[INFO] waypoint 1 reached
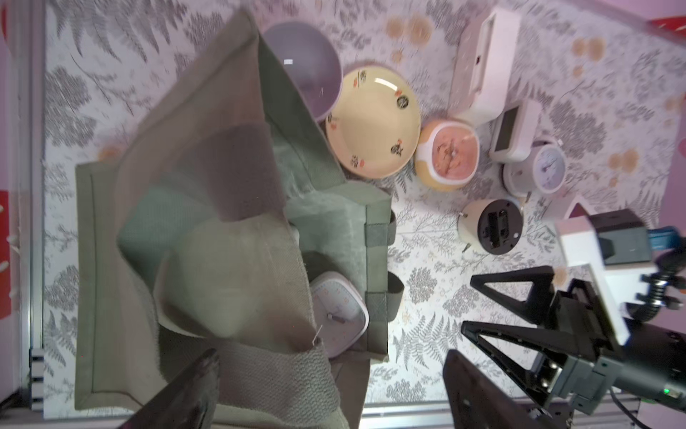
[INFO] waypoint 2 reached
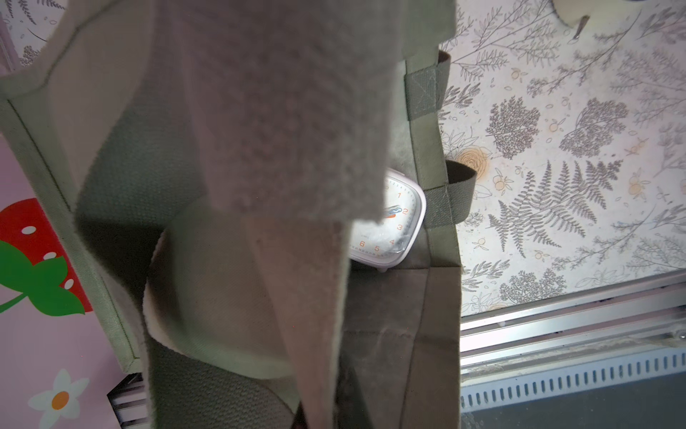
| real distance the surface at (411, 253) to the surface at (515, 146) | 18.2cm. |
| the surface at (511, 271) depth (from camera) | 30.9cm. |
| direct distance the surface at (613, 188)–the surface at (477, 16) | 24.7cm. |
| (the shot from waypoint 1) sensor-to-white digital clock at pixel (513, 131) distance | 38.8cm. |
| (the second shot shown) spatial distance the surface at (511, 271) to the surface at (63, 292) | 62.2cm. |
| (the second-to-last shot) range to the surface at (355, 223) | 29.2cm. |
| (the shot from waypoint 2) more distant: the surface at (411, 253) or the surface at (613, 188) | The surface at (613, 188). |
